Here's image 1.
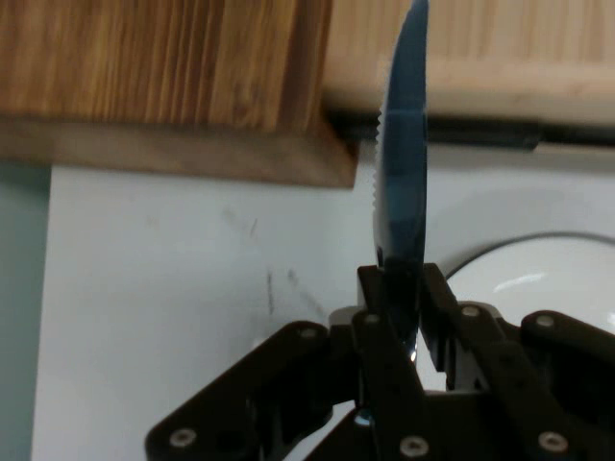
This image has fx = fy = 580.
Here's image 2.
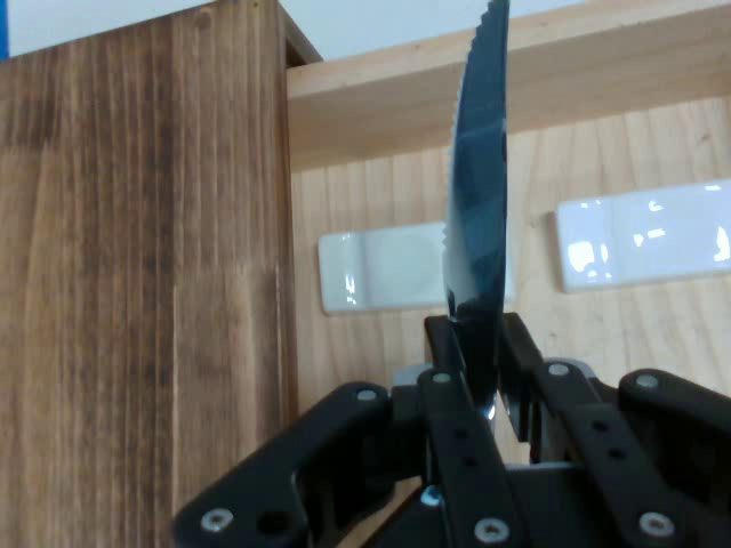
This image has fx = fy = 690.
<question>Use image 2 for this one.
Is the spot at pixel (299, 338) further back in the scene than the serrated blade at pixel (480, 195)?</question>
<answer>Yes</answer>
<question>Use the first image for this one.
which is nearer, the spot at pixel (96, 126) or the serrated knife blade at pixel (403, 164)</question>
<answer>serrated knife blade at pixel (403, 164)</answer>
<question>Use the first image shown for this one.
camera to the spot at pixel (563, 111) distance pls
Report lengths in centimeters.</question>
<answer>28.0</answer>
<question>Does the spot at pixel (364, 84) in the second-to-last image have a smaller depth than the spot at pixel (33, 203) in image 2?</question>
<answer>Yes</answer>
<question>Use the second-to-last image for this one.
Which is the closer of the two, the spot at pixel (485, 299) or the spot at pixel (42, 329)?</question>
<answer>spot at pixel (485, 299)</answer>
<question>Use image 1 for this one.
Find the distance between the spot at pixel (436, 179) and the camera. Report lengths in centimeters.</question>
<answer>38.5</answer>
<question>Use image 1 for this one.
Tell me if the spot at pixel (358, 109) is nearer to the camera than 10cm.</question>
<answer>No</answer>
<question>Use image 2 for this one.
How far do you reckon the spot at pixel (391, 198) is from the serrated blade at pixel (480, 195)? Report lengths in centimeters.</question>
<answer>22.5</answer>
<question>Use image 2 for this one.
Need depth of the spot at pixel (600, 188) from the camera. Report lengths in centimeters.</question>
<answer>35.4</answer>
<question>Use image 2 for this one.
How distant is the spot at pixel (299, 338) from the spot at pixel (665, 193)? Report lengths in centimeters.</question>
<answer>20.0</answer>
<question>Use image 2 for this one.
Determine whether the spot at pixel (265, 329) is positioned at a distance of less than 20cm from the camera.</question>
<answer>No</answer>
